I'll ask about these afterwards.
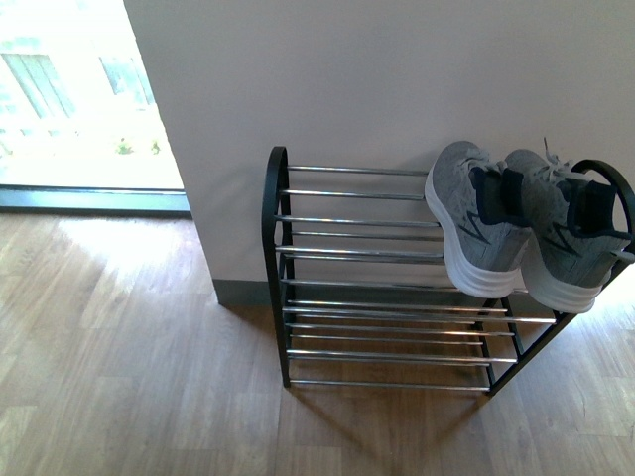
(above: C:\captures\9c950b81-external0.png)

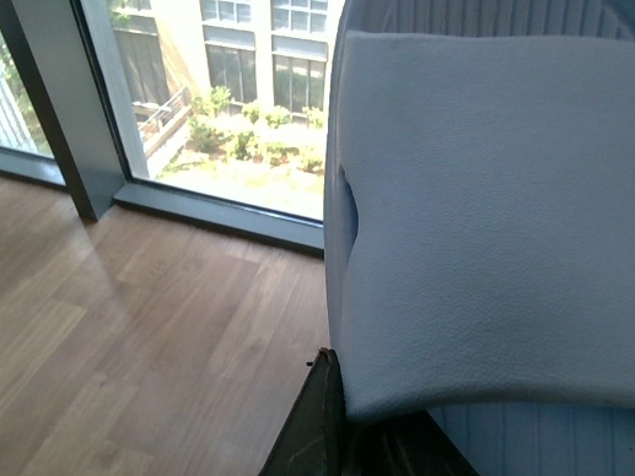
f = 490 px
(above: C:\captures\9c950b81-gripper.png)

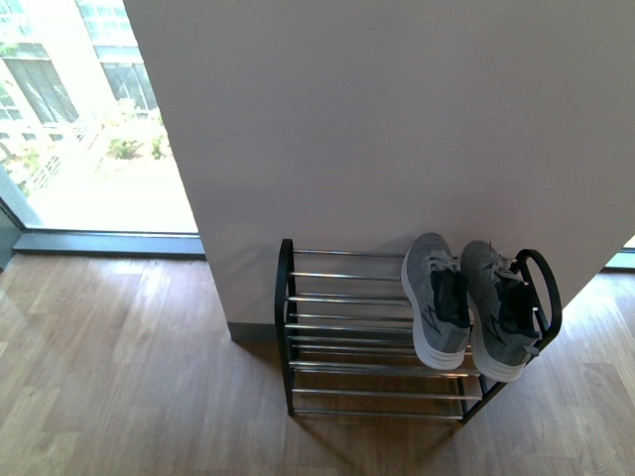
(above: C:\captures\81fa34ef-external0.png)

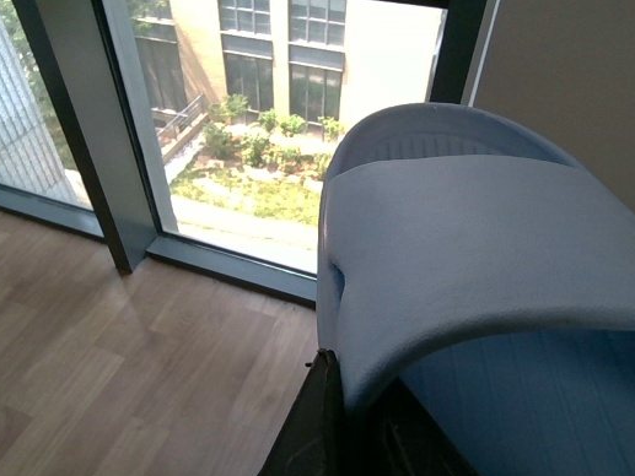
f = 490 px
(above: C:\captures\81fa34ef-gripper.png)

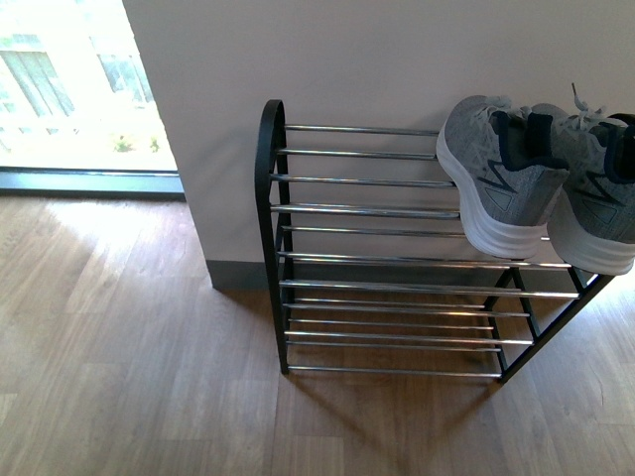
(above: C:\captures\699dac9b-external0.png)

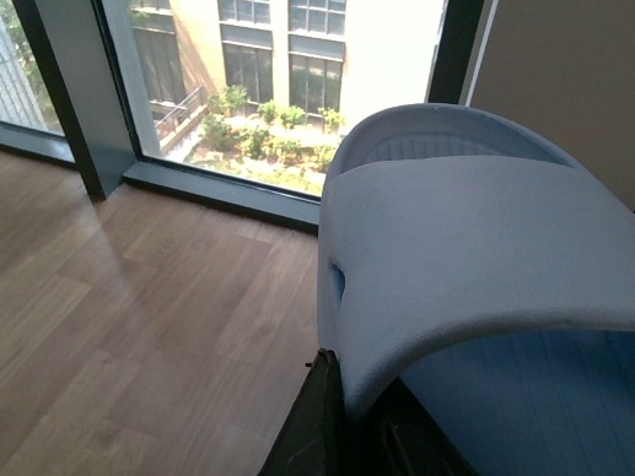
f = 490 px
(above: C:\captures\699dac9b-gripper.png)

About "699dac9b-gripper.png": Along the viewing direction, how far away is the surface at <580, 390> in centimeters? Roughly 14.4 centimetres.
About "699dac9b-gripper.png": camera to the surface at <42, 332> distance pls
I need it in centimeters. It's 94.6 centimetres away.
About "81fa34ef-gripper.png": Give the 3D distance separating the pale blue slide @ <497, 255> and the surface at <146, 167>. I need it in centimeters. Straight line: 122.1 centimetres.
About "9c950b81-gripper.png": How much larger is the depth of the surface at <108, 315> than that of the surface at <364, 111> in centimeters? About 85.5 centimetres.
